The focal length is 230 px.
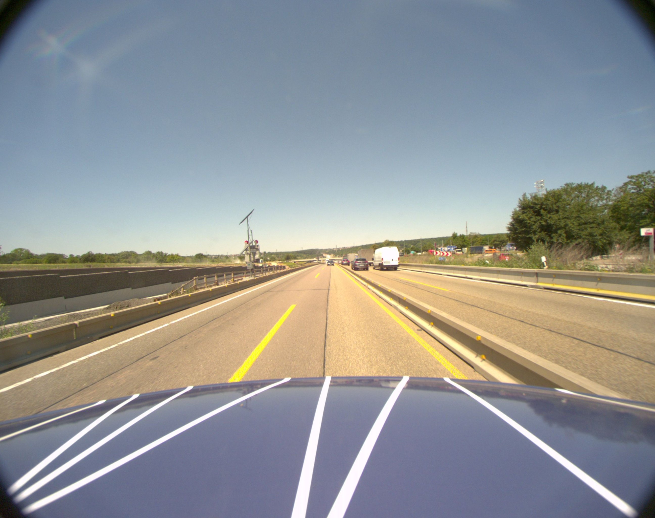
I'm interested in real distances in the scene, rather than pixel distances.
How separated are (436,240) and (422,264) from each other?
24.2ft

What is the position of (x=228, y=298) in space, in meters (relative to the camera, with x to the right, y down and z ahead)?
(-4.86, 1.80, 11.19)

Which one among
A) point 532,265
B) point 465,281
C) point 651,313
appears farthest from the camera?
point 465,281

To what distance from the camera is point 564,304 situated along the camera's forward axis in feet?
24.2

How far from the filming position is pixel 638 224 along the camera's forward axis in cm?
3895

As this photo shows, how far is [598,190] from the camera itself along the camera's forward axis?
57.6 metres

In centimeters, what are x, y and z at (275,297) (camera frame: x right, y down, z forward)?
(-240, 164, 1040)

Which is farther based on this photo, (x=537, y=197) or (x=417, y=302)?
(x=537, y=197)

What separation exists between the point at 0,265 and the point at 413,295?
97.8 meters

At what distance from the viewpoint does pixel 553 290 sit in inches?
360

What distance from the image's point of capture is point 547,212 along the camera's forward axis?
28.3 metres

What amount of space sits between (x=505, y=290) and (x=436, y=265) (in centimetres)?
935

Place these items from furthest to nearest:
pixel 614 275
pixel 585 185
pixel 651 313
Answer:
pixel 585 185 → pixel 614 275 → pixel 651 313

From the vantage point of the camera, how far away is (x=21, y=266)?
68.2 metres

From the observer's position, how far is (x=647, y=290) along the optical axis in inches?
255

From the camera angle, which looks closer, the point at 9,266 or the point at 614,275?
the point at 614,275

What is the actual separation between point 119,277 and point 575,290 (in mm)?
53951

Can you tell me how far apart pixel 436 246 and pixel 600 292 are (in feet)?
64.1

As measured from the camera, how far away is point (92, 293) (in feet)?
113

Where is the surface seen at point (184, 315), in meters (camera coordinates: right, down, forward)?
(-4.94, 1.85, 7.85)

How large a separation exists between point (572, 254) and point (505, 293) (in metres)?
3.59

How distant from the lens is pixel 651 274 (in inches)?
268

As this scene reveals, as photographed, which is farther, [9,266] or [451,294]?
[9,266]
